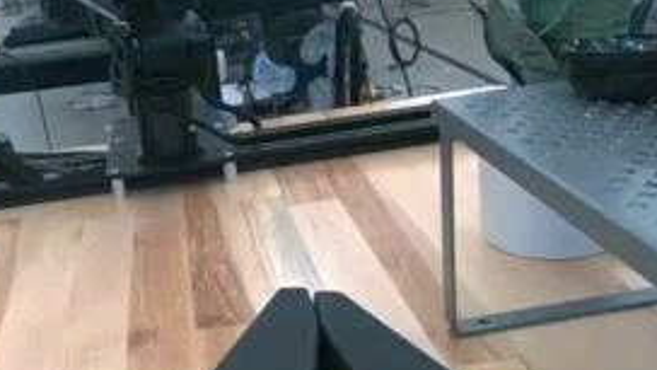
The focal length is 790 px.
[request] Tell me the distance from the camera to point (194,141). I need it in mm. Use a full sentence.
[reply] The estimated depth of point (194,141) from the camera is 759 mm.
[request] distance camera point (51,228)
I need it in mm. Use a full sentence.
[reply] The depth of point (51,228) is 660 mm.
[request] Which of the two, point (237,288) or point (621,201), is further from the camera? Use a full sentence.
[reply] Checking point (237,288) against point (621,201), the farther from the camera turns out to be point (237,288).
[request] From point (621,201), how far is point (609,286)? I need it in mm. Use a full sentence.
[reply] As the crow flies, point (621,201) to point (609,286) is 247 mm.
[request] How far from the camera would you say point (288,281) is? I need it in mm. Use a full sentence.
[reply] Point (288,281) sits 535 mm from the camera.
[request] depth of point (609,286)
I need it in mm. Use a full sentence.
[reply] The depth of point (609,286) is 500 mm.
[request] i need the depth for point (223,272)
I need it in mm. Use a full sentence.
[reply] In this image, the depth of point (223,272) is roughly 554 mm.
